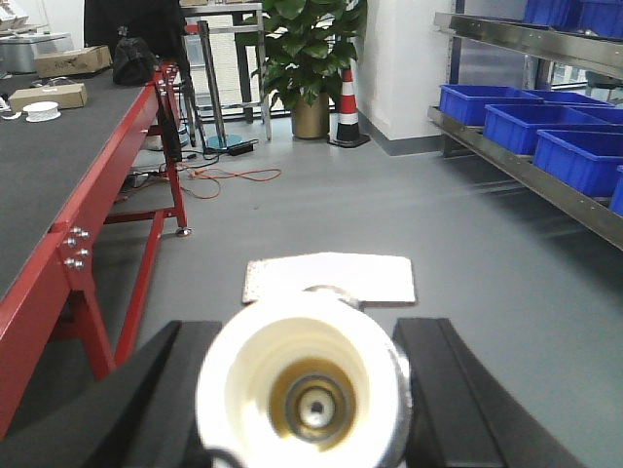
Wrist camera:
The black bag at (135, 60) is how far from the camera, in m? Looks like 1.876 meters.
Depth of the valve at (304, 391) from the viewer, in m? Around 0.104 meters.
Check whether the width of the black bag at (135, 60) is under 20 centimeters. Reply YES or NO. YES
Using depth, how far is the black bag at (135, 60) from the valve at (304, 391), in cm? It comes to 198.1 centimeters.
